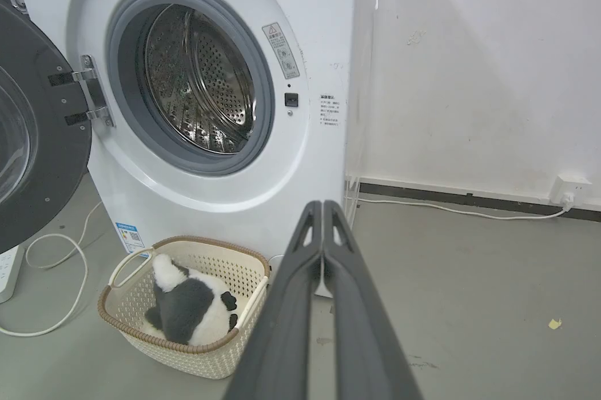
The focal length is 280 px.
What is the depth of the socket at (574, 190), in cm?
84.8
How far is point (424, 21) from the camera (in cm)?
77.9
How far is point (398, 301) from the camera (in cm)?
68.9
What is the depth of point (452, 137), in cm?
91.8
